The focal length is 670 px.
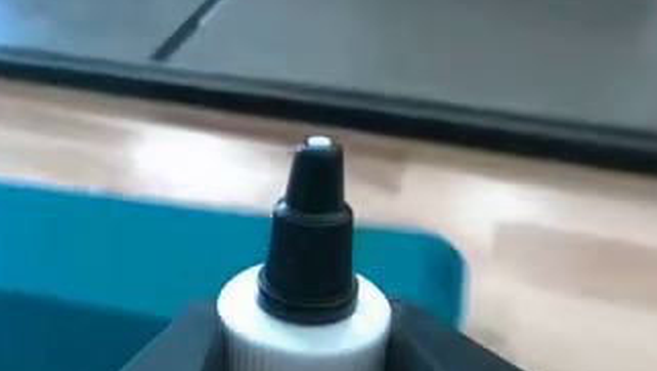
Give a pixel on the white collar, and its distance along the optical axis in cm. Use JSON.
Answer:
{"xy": [303, 339], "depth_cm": 9.0}

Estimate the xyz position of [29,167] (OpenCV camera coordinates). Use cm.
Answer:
(-18.9, -1.2, 40.5)

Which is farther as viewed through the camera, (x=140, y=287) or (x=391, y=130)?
(x=391, y=130)

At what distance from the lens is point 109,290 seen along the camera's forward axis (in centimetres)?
30.2

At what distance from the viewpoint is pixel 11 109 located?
0.46 m

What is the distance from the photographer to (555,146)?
0.39 m

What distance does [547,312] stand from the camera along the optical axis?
309 millimetres

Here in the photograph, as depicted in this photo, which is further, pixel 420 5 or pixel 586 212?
pixel 420 5

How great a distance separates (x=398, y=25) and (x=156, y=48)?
2.624ft

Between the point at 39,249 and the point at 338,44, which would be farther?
the point at 338,44

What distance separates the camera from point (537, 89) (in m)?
1.91

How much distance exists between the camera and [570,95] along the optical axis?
6.139 feet

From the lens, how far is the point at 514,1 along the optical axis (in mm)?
2309

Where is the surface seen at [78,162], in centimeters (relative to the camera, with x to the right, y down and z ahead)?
(-15.7, -1.4, 40.7)

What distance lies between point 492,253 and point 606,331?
0.06 meters

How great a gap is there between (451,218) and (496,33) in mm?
1905

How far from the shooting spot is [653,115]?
178.6 centimetres
